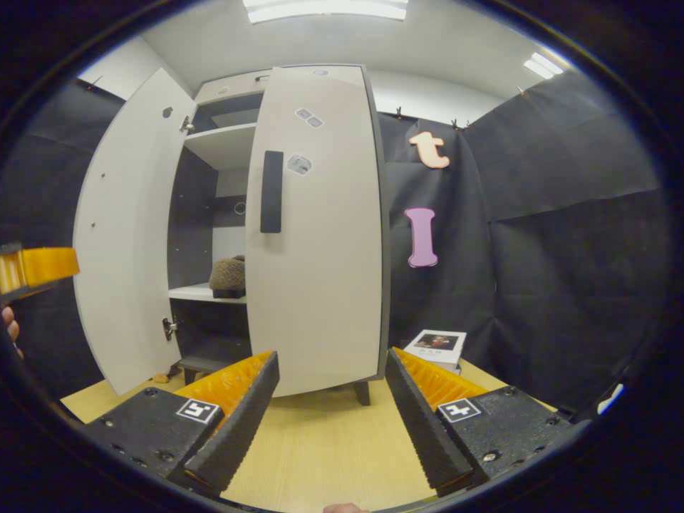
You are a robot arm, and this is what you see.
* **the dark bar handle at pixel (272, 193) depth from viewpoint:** 36 cm
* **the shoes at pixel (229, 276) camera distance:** 38 cm
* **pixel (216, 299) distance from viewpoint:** 42 cm
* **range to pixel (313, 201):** 41 cm
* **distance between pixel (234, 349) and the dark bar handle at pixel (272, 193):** 45 cm
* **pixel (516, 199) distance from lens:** 83 cm
